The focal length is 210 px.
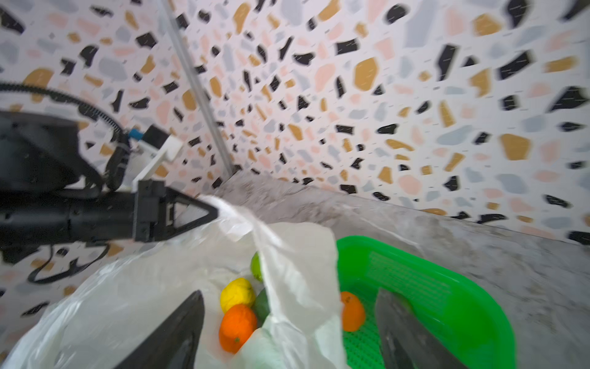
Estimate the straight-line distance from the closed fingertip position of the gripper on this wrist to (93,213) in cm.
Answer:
24.9

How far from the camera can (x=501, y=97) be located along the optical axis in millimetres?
377

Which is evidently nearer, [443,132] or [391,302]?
[391,302]

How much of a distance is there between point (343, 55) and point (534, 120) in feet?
1.23

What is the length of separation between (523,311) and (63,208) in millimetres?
678

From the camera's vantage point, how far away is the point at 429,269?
348 millimetres

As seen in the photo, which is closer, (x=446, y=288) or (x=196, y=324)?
(x=196, y=324)

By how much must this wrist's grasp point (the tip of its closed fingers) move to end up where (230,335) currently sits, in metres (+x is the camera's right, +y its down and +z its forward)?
(-0.108, 0.208, 0.281)

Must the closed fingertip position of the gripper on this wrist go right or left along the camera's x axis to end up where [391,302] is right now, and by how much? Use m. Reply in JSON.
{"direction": "right", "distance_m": 0.041}

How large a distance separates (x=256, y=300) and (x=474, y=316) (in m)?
0.36

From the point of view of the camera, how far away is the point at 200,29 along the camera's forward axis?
61.5 centimetres

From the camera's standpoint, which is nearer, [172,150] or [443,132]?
[172,150]

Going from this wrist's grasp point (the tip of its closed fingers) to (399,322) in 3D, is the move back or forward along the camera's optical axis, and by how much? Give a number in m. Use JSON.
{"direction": "back", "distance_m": 0.020}

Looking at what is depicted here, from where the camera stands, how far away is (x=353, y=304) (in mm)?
371

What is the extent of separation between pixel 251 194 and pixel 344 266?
43.9cm

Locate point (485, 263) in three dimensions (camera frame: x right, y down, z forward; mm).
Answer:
(406, 155, 428)

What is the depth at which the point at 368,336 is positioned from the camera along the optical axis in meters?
0.37

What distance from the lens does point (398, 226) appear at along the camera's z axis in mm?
536

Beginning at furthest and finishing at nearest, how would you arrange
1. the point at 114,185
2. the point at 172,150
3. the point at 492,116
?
the point at 492,116, the point at 172,150, the point at 114,185

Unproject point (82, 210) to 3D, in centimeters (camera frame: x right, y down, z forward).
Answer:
(-22.1, 2.7, 21.9)

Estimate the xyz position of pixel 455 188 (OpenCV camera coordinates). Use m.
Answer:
(0.405, 0.011, 0.505)

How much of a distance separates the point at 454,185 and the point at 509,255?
0.16 metres

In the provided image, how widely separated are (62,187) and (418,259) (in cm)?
49.7

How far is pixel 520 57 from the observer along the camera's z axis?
34.0cm

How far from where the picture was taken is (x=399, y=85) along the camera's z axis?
1.468 ft

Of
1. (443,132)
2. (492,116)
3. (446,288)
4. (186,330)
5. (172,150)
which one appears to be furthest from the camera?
(443,132)

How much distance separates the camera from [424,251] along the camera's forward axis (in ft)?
1.55
